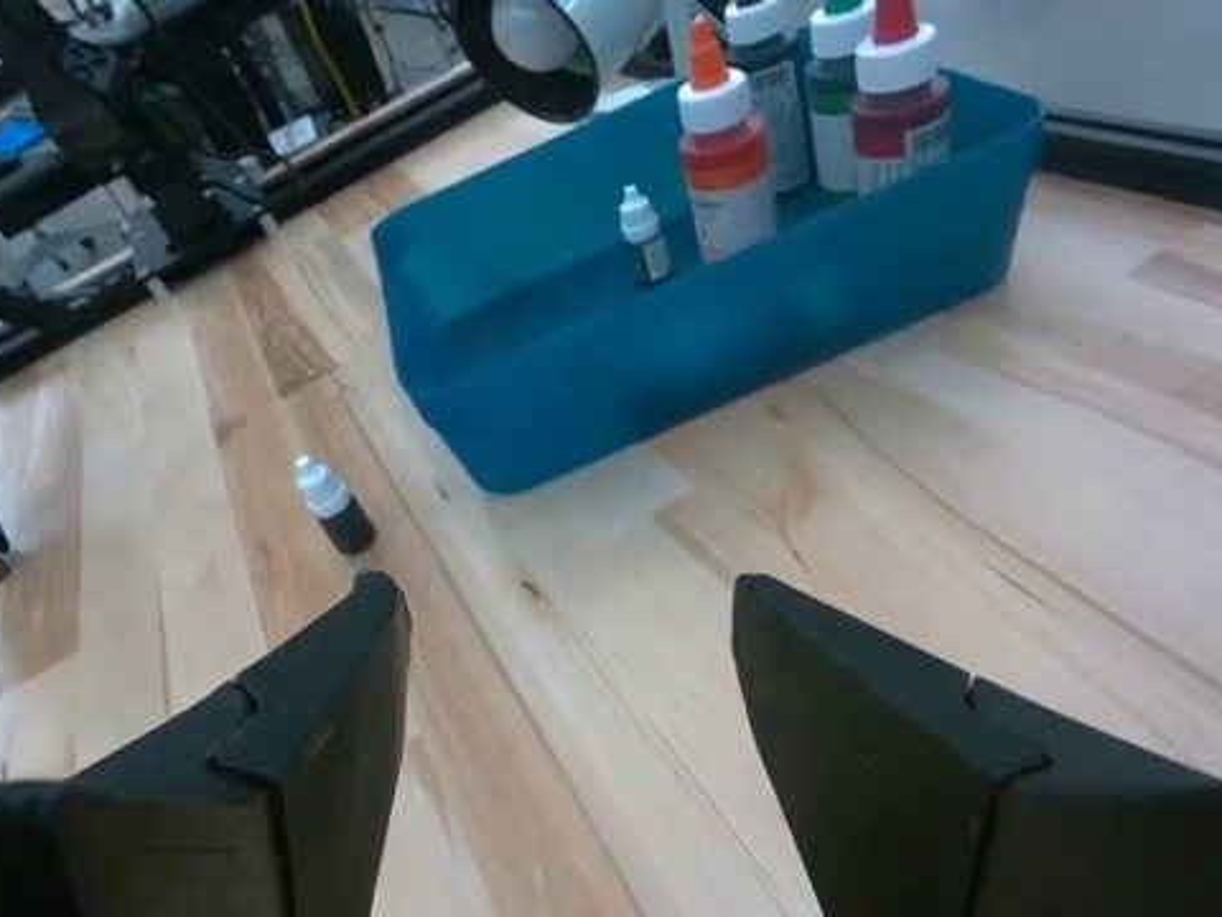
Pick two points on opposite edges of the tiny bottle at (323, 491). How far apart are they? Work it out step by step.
Actual size ≈ 4.8 cm
Opposite edges: (299, 457), (363, 548)
Apparent size = √((363 − 299)² + (548 − 457)²) = 111 px
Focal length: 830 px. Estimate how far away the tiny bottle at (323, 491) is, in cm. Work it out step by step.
Depth = focal length × actual size / apparent size = 830 × 4.8 / 111 = 35.9 cm
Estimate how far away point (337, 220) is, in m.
0.678
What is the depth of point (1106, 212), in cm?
34.0
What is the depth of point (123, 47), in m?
0.628
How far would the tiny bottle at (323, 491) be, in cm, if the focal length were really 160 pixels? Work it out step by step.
Depth = focal length × actual size / apparent size = 160 × 4.8 / 111 = 6.9 cm
